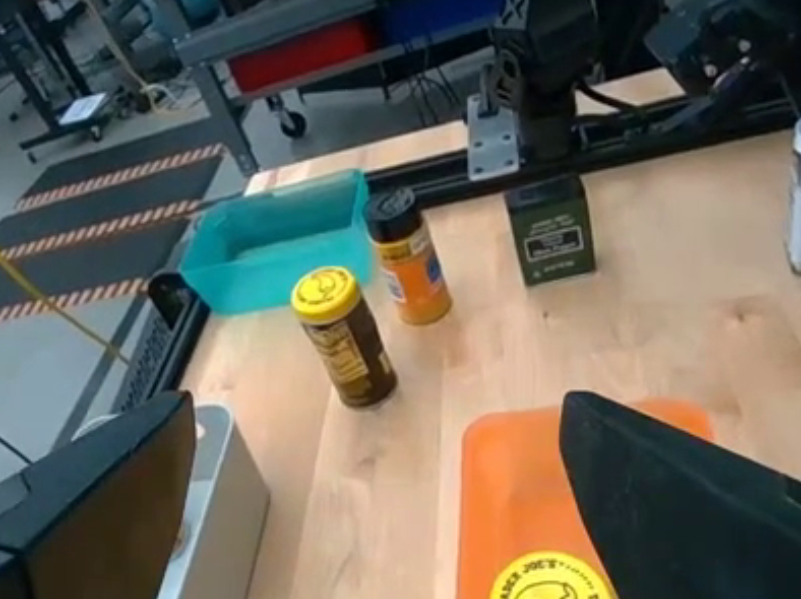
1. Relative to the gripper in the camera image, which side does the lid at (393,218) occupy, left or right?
right
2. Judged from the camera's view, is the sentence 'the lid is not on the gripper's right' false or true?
false
